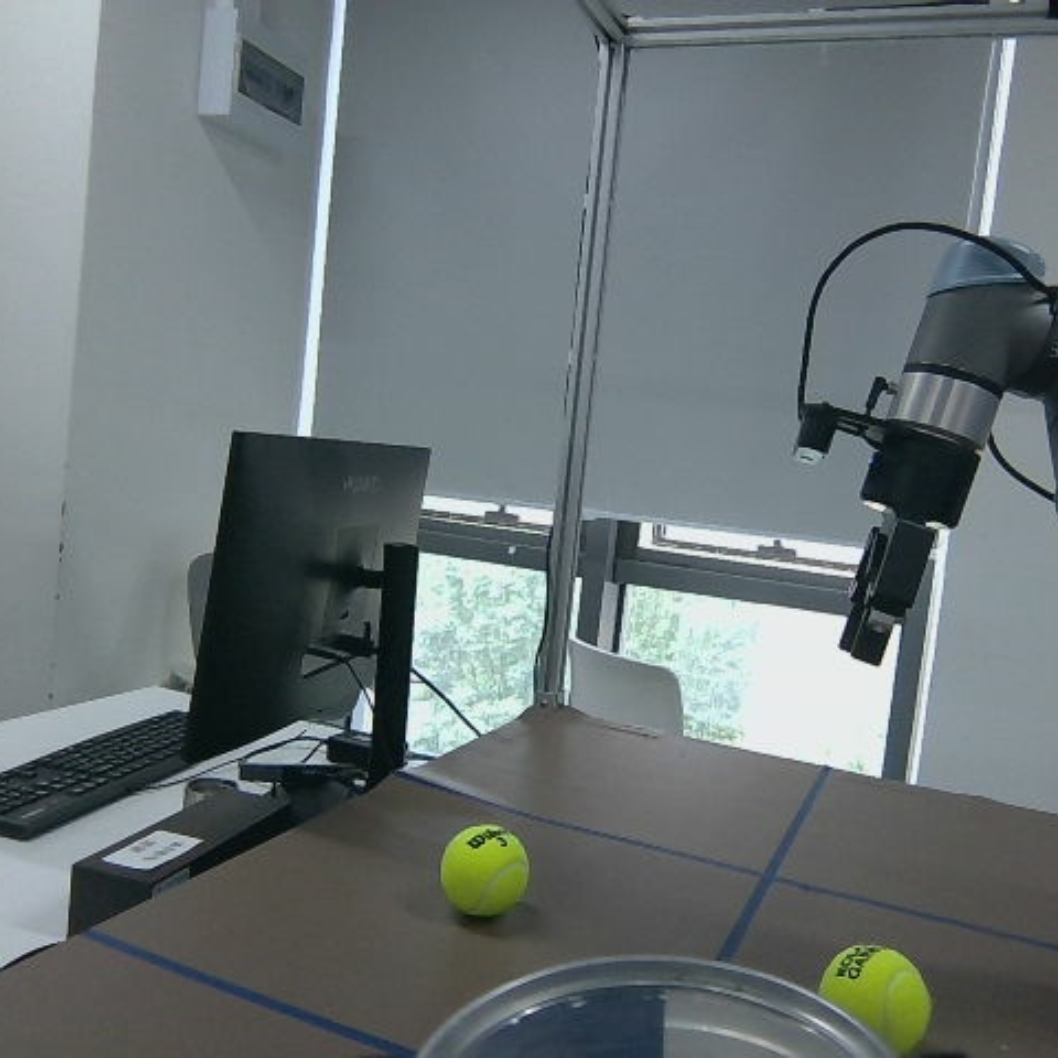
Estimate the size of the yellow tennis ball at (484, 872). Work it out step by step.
Physical size ≈ 6.5 cm
Endpoints: (484, 825), (484, 915)
Apparent size = 915 − 825 = 90 px
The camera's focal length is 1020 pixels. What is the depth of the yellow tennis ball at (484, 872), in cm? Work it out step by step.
Distance from the camera = focal length × physical size ÷ apparent size = 1020 × 6.5 ÷ 90 = 73.7 cm
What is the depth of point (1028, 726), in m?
2.233
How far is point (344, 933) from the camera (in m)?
0.733
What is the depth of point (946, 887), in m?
0.943
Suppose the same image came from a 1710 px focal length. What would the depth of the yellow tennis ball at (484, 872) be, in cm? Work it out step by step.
Distance from the camera = focal length × physical size ÷ apparent size = 1710 × 6.5 ÷ 90 = 123.5 cm
